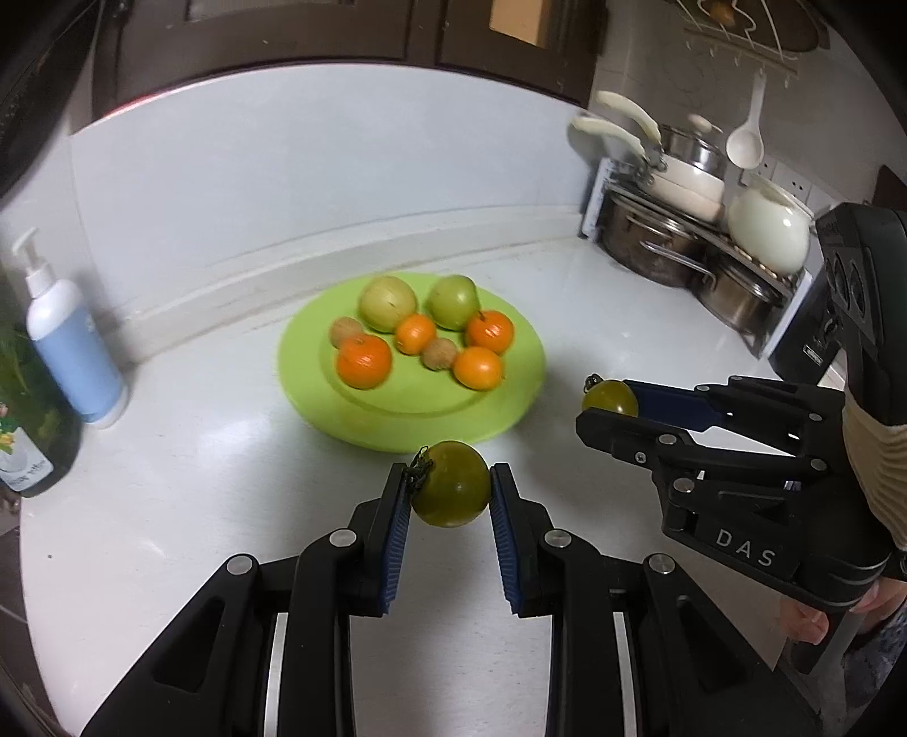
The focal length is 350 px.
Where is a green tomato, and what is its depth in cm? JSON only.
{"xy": [452, 486], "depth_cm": 10.6}
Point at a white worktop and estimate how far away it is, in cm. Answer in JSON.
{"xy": [199, 483], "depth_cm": 18.7}
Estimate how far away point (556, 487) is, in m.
0.222
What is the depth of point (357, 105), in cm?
25.1
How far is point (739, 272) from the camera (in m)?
0.399
